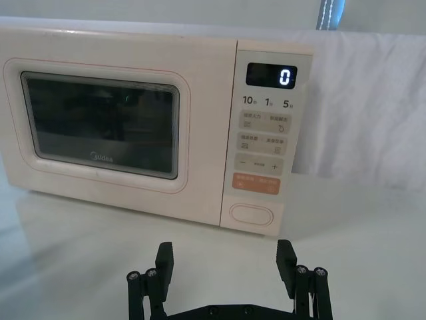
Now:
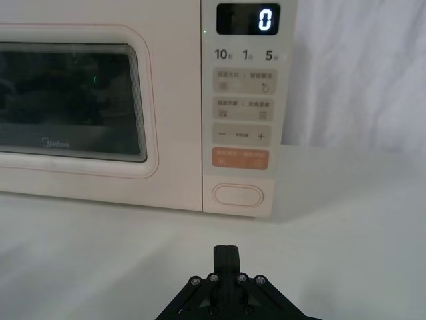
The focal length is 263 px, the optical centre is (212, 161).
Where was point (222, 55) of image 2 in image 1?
[248, 101]
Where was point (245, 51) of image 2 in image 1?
[267, 99]
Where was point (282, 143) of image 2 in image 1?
[293, 171]
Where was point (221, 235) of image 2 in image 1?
[234, 247]
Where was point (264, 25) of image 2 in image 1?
[284, 81]
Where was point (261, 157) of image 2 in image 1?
[273, 184]
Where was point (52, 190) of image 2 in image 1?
[92, 196]
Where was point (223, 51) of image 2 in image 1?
[250, 98]
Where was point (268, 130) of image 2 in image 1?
[281, 162]
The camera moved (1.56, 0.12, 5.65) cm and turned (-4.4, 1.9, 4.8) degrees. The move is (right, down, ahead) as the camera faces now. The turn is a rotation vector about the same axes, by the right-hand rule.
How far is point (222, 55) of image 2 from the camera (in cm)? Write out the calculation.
In image 1: (248, 101)
Lens distortion: small
With the camera's turn undone = (248, 101) rotated by (4.4, -1.9, -4.8) degrees = (234, 77)
Disparity in y = 77 - 55 = 22 px
Pixels from centre = 77 - 161 = -84 px
Depth = (focal length * move down - pixels from centre * move ahead) / disparity = (263 * 0.12 - (-84) * 5.65) / 22 = (31.56 - (-474.6)) / 22 = 506.16 / 22 = 23.0 cm
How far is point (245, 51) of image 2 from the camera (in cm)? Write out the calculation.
In image 1: (267, 99)
Lens distortion: small
With the camera's turn undone = (267, 99) rotated by (4.4, -1.9, -4.8) degrees = (253, 74)
Disparity in y = 74 - 51 = 23 px
Pixels from centre = 74 - 161 = -87 px
Depth = (focal length * move down - pixels from centre * move ahead) / disparity = (263 * 0.12 - (-87) * 5.65) / 23 = (31.56 - (-491.55)) / 23 = 523.11 / 23 = 22.7 cm
